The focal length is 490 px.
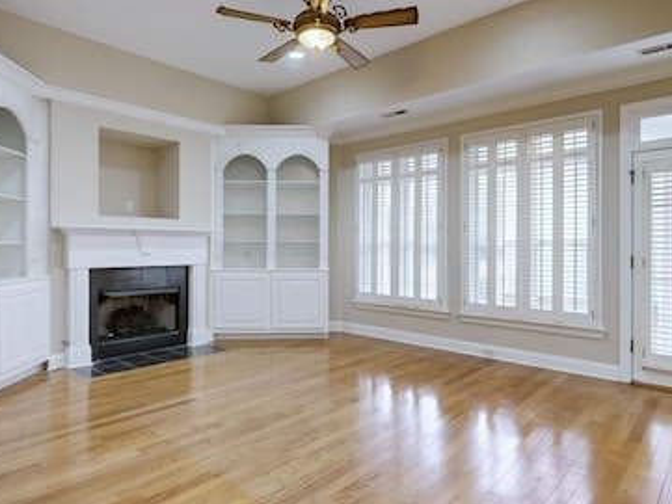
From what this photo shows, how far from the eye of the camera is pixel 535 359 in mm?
5012

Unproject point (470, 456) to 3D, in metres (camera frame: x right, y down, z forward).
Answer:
(0.77, 1.19, 2.88)

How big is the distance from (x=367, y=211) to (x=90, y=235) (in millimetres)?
3384

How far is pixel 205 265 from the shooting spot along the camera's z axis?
5.93m

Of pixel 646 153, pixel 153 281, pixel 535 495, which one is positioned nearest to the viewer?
pixel 535 495

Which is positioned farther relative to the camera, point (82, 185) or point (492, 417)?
point (82, 185)

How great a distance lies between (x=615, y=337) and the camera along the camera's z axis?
4.56 metres

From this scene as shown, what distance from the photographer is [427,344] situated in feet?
19.2

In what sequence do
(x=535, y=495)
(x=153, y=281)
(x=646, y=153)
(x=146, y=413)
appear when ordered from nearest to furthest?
(x=535, y=495) < (x=146, y=413) < (x=646, y=153) < (x=153, y=281)

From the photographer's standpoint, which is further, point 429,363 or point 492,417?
point 429,363

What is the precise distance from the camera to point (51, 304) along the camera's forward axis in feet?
14.9

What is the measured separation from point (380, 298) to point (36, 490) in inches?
177

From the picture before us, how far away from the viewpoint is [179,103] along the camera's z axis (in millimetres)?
5621

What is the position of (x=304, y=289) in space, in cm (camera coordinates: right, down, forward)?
(-42, 48, 621)

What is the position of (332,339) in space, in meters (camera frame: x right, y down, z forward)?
(-0.06, 1.12, 6.26)

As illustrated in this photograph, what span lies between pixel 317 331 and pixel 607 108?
13.0 feet

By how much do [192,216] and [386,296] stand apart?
262cm

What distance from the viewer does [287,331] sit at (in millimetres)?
6164

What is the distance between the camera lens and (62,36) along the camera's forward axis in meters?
4.58

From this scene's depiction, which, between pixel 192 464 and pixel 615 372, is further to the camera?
pixel 615 372

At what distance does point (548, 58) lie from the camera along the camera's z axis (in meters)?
4.08

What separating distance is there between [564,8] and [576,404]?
10.3 ft

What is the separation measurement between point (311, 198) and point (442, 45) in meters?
2.65
